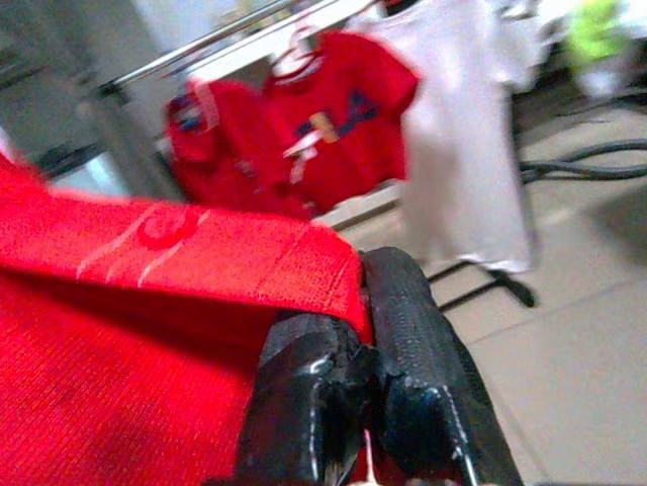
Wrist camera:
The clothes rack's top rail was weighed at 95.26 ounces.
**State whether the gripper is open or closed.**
Closed on something

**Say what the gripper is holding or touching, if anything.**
The gripper is holding a piece of red fabric.

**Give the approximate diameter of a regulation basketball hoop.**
About 18 inches (46 cm)

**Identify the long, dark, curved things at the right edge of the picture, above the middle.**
They look like black cables or hoses lying on the floor.

**Which one's further back, point (398, 116) or point (411, 312)? Tell me briefly.**
Point (398, 116), I'd say.

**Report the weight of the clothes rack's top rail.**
95.26 ounces

